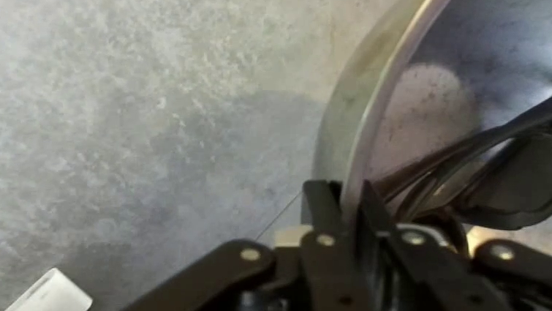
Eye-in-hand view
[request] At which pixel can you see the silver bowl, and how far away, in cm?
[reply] [509, 52], 23.4 cm
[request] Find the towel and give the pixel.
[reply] I can't see the towel here.
